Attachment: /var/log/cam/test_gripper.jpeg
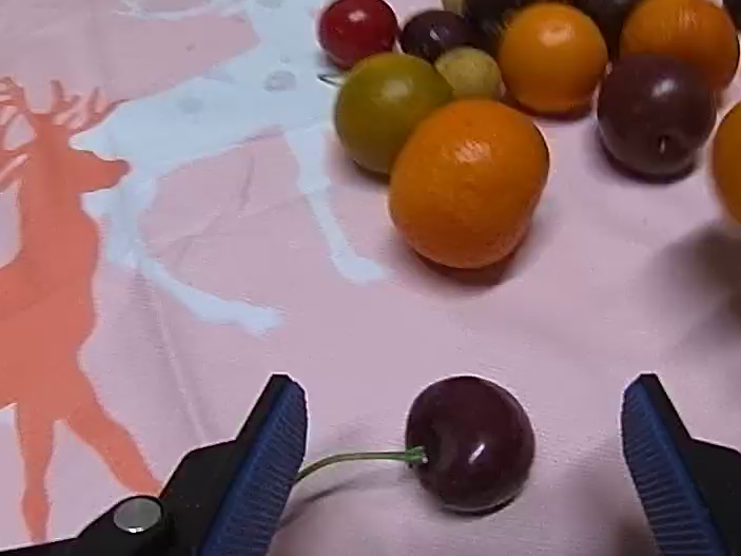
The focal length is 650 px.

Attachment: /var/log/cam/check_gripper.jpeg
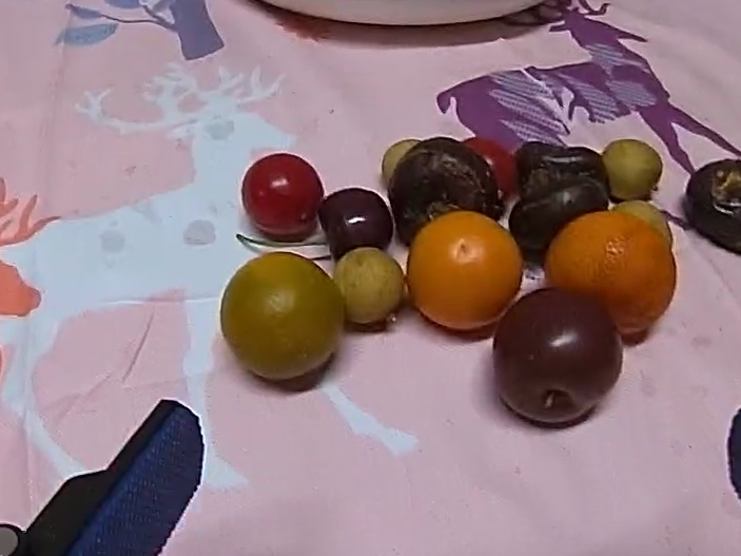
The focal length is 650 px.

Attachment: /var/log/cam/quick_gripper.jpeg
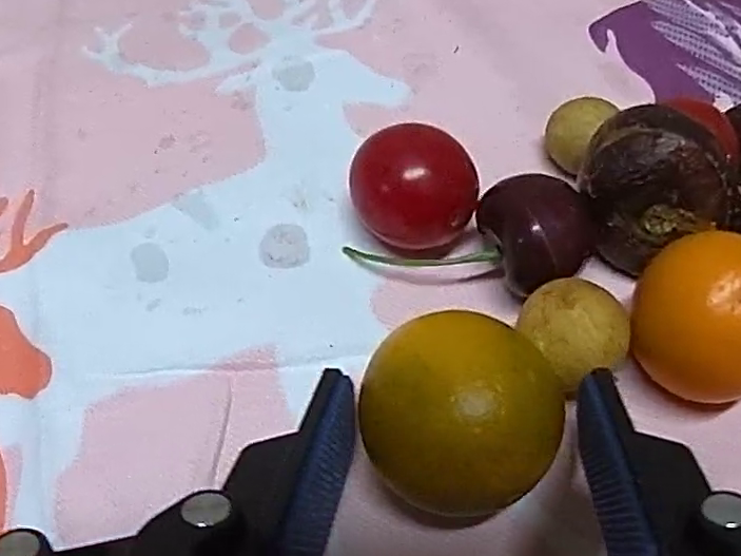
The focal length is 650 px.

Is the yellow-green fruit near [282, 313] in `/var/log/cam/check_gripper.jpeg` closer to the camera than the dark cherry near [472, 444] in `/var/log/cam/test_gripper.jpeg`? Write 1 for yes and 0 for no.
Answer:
0
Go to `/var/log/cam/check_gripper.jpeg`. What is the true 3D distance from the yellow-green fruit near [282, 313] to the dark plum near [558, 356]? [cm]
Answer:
about 7.7 cm
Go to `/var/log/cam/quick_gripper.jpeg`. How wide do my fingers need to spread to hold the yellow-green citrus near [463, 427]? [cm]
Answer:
about 3.7 cm
